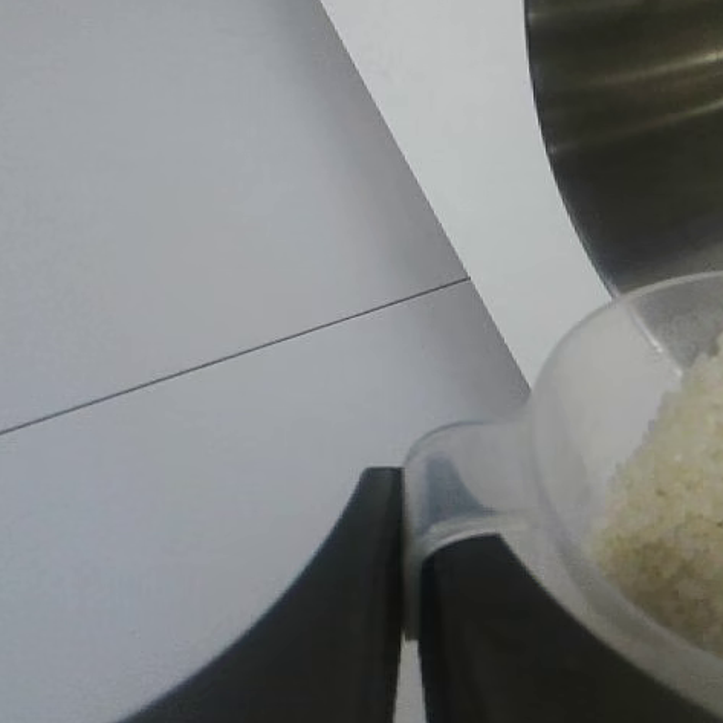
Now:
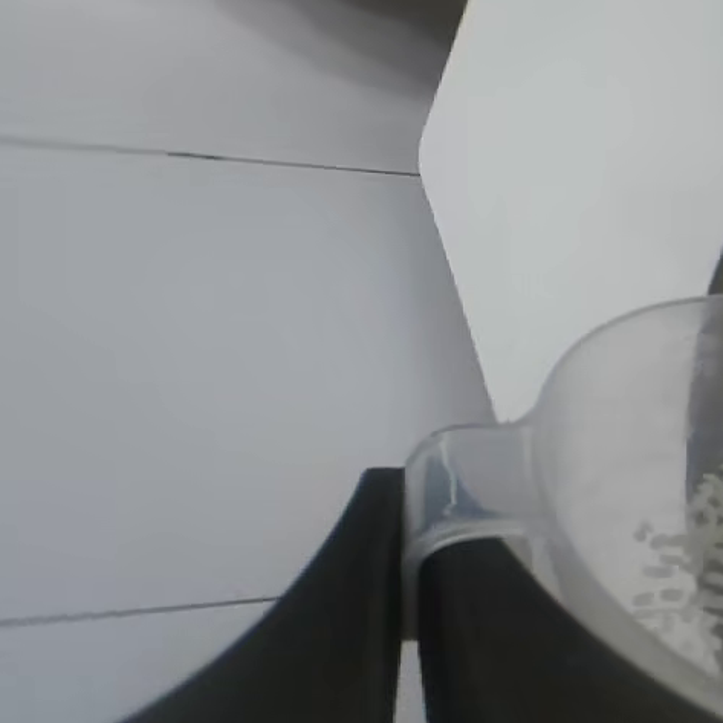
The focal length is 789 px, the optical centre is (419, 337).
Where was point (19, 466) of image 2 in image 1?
out of view
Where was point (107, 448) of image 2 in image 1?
[8, 256]
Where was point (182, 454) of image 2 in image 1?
[88, 244]
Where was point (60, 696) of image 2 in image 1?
[47, 480]
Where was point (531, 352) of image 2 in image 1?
[406, 47]
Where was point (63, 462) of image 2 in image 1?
out of view
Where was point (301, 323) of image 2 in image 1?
[169, 84]
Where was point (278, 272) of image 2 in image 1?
[127, 35]
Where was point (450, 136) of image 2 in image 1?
out of view
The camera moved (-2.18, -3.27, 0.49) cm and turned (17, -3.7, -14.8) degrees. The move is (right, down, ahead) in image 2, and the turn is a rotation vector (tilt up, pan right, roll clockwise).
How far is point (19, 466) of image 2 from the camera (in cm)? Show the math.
Same point in image 1: out of view, so can't triangulate
Depth by eye ≈ 47.7 cm
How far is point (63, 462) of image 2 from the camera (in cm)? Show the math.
Same point in image 1: out of view, so can't triangulate
Depth by eye ≈ 49.0 cm
